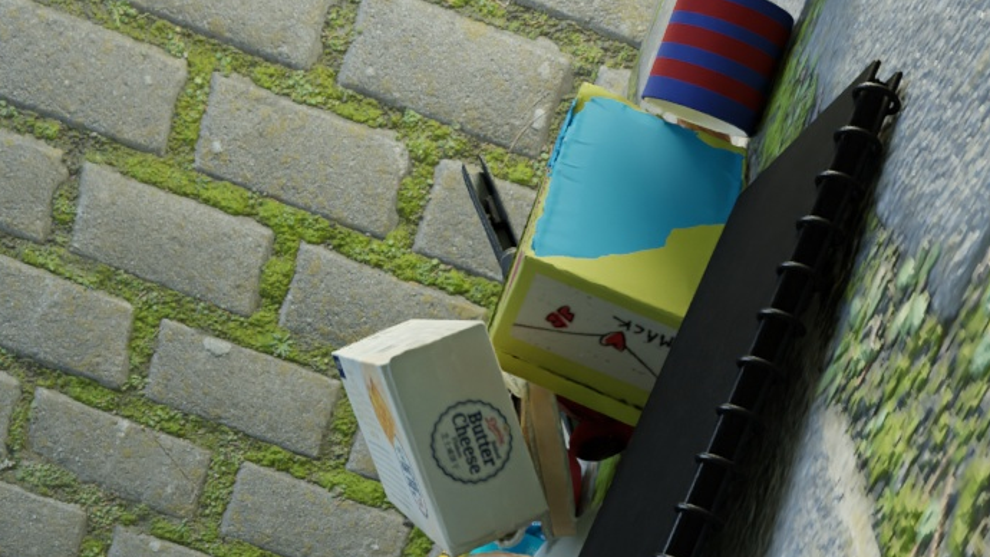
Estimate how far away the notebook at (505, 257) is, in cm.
103.5
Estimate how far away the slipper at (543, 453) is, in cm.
81.4
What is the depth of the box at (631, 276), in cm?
75.9
